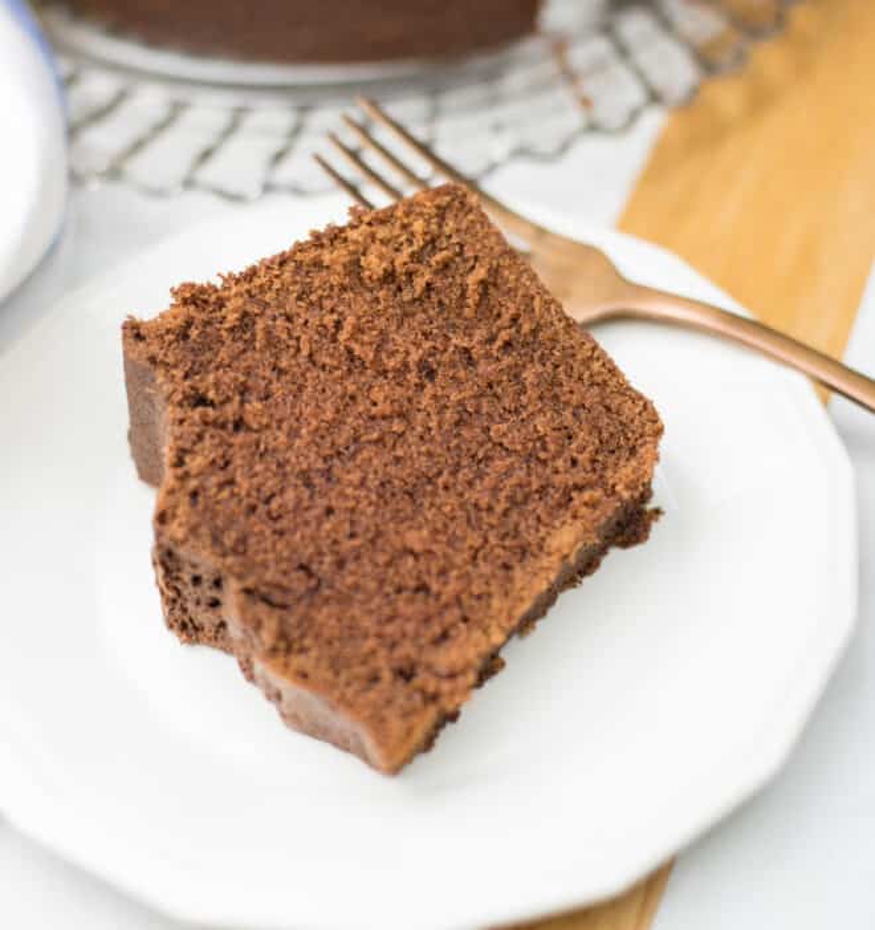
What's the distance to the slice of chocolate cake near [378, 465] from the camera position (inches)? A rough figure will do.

13 in

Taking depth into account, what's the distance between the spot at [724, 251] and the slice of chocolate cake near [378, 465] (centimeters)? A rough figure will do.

12 cm

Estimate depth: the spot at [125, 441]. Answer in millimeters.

350 mm

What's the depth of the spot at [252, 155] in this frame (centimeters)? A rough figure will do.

42 cm

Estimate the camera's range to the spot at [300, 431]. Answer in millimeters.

327 mm

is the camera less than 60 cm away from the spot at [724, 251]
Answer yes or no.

yes

